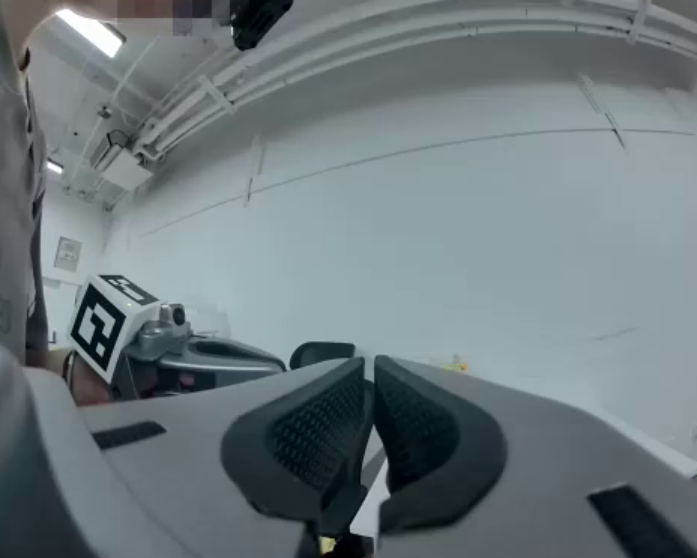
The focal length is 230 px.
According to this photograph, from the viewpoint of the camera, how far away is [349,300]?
82.4cm

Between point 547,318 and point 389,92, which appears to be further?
point 389,92

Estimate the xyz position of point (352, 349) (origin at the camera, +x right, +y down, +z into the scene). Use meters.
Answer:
(0.010, 0.237, 0.755)

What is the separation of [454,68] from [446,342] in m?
1.13

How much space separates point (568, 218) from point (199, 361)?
0.99m

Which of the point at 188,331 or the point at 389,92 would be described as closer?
the point at 188,331

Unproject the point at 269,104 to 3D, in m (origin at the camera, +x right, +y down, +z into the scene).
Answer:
(-0.468, -0.953, 1.030)

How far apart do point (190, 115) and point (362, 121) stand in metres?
0.91

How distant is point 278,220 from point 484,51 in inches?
48.90

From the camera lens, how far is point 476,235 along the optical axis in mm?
669

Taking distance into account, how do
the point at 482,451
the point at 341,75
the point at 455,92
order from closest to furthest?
the point at 482,451
the point at 455,92
the point at 341,75

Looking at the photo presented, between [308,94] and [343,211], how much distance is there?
71.0 cm

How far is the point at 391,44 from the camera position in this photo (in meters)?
0.55

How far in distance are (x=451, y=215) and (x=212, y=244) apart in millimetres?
1145

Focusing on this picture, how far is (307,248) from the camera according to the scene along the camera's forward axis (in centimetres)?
89.3

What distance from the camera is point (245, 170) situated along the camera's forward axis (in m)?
1.05

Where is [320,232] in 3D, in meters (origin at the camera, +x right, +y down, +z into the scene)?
(-0.110, -0.180, 0.873)

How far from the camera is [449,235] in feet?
2.30

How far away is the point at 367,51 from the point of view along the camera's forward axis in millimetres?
590

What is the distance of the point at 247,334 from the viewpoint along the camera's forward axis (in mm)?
994

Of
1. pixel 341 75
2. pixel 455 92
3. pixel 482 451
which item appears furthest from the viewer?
pixel 341 75

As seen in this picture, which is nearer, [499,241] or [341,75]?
[499,241]

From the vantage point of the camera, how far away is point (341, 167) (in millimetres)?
849
